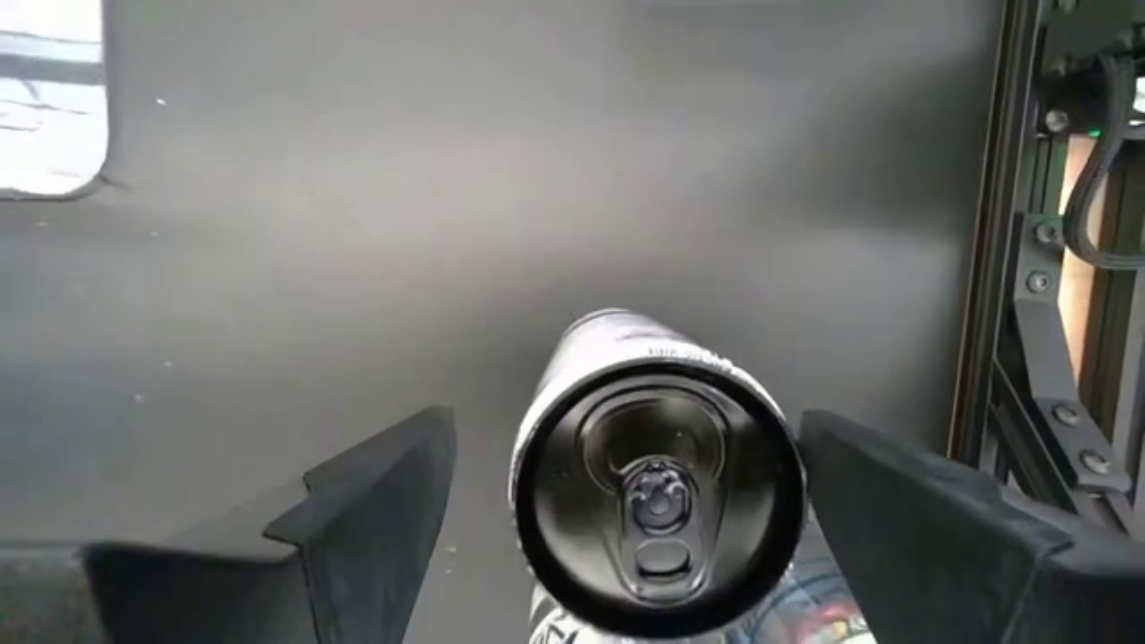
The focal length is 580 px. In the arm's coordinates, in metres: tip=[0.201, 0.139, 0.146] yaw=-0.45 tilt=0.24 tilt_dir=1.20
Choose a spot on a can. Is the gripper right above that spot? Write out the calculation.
Can: pixel (657, 480)
Spot straight below the gripper: (630, 419)
Error right in the picture ≈ 0.006 m
Error up in the picture ≈ -0.012 m
Picture right, in the arm's axes = (cos(yaw), sin(yaw)) = (cos(-0.45), sin(-0.45)) = (0.900, -0.435)
Picture up, in the arm's axes = (-sin(yaw), cos(yaw)) = (0.435, 0.900)
Move = error right × picture right + error up × picture up = 0.006 × (0.900, -0.435) + (-0.012) × (0.435, 0.900) = (0.000, -0.013) m
New position = tip + move = (0.201, 0.139) + (0.000, -0.013) = (0.201, 0.126) m
Distance to move = √(0.000² + (-0.013)²) = 0.013 m
Lined up (within 0.02 m)? 0.013 < 0.02, so yes
